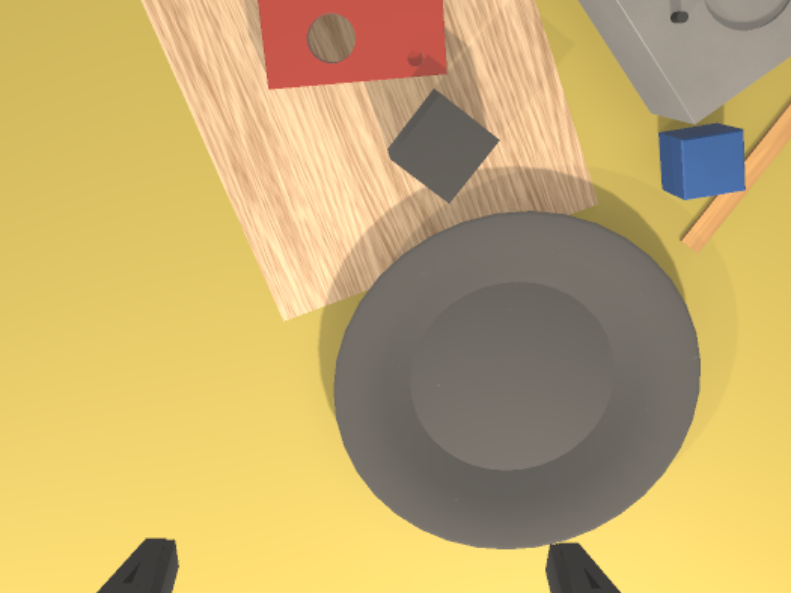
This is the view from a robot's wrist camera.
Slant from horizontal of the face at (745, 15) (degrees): 0
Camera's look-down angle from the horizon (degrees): 71
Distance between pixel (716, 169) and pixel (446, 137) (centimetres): 16
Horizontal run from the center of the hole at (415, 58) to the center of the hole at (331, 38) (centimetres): 5
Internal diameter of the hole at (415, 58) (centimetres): 1
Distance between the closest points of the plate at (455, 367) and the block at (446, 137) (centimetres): 2
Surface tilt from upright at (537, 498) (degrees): 69
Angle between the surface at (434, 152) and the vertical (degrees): 90
